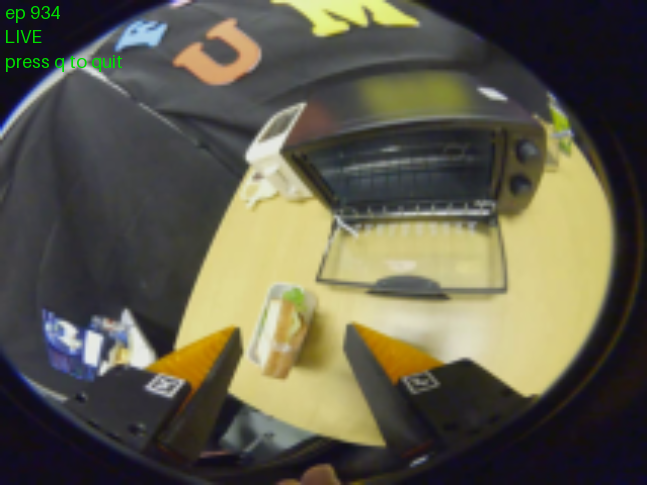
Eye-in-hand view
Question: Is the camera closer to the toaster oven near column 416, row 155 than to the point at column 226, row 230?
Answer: Yes

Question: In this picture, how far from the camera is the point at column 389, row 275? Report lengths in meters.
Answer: 0.314 m, roughly.

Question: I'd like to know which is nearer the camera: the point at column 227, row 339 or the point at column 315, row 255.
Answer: The point at column 227, row 339 is closer to the camera.

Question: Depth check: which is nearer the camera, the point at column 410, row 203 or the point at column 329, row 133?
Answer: It's the point at column 329, row 133.

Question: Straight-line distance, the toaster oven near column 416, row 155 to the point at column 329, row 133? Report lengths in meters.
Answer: It's about 0.197 m.

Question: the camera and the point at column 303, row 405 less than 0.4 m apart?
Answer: Yes

